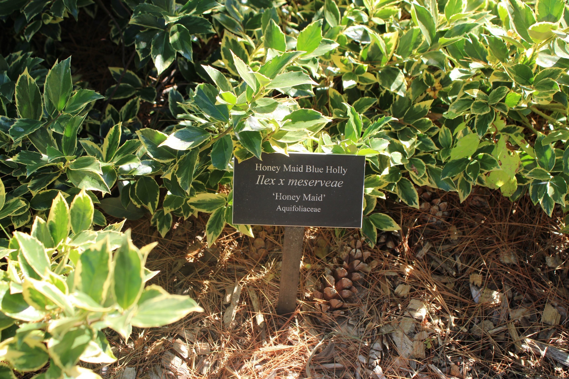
The rusted metal stake appears at a camera distance of 612 mm.
A straight line from the surface at <557, 4> to the pine cone @ <342, 278> would be 390 mm long.
The estimated depth of the sign post from the camera is 548 mm.
Of the surface at <26, 85> and the pine cone @ <342, 278>, the camera is closer to the surface at <26, 85>.
Measured from the camera, the surface at <464, 54> is 620 mm away.
Measured point to point, the rusted metal stake @ <290, 269> and the sign post @ <298, 202> are 103 mm apart.
